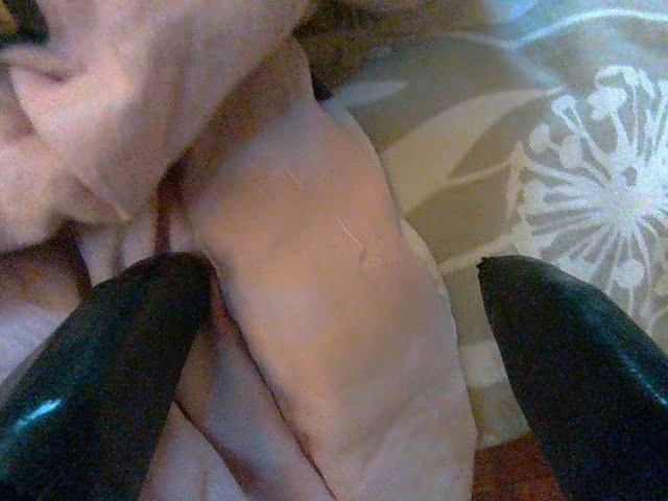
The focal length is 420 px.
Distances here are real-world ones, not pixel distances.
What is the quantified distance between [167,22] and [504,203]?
0.104 m

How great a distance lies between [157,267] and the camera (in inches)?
3.18

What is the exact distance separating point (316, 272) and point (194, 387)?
0.127 ft

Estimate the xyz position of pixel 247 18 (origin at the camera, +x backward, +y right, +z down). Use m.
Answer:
(-0.067, -0.014, -0.037)

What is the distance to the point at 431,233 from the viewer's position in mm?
122

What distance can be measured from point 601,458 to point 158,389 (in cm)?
7.4

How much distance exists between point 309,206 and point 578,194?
0.297 feet

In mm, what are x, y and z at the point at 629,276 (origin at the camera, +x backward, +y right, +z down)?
(-135, 98, 9)

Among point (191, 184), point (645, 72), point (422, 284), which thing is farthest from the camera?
point (645, 72)

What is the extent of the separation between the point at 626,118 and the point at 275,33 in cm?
12.5

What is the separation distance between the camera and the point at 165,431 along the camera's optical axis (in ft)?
0.293

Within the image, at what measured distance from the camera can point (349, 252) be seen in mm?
104

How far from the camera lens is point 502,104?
0.130 metres

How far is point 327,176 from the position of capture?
0.105 meters

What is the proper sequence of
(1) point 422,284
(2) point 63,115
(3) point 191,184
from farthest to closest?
(1) point 422,284, (3) point 191,184, (2) point 63,115

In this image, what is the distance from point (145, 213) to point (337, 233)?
44mm

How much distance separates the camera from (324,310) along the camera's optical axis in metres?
0.098

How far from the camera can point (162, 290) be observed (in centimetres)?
7.8

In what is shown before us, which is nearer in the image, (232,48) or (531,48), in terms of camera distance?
(232,48)

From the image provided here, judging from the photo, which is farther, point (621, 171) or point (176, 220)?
point (621, 171)

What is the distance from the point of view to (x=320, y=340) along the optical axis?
97mm

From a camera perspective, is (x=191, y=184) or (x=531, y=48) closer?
(x=191, y=184)

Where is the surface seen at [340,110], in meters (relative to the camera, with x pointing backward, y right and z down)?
(-0.113, 0.003, -0.038)
